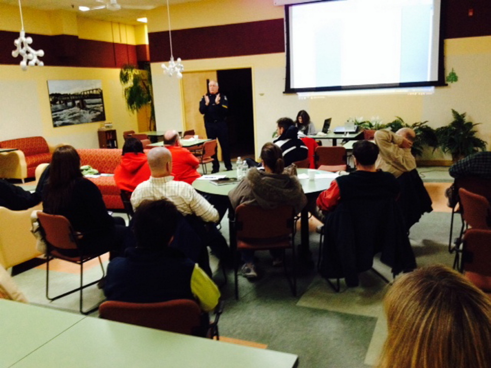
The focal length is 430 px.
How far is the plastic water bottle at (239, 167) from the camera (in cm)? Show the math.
Opposite edges: (239, 156), (239, 180)
Real span ≈ 25.4 cm
Span in the image = 180 − 156 = 24 px
Depth = focal length × real span / span in the image = 430 × 25.4 / 24 = 455.1 cm
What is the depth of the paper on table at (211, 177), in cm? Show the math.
Opposite edges: (198, 177), (226, 177)
Real span ≈ 30.1 cm
Span in the image = 226 − 198 = 28 px
Depth = focal length × real span / span in the image = 430 × 30.1 / 28 = 462.2 cm
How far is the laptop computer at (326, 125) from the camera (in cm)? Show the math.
Opposite edges: (328, 117), (324, 133)
Real span ≈ 29.8 cm
Span in the image = √((328 − 324)² + (133 − 117)²) = 16 px
Depth = focal length × real span / span in the image = 430 × 29.8 / 16 = 800.9 cm
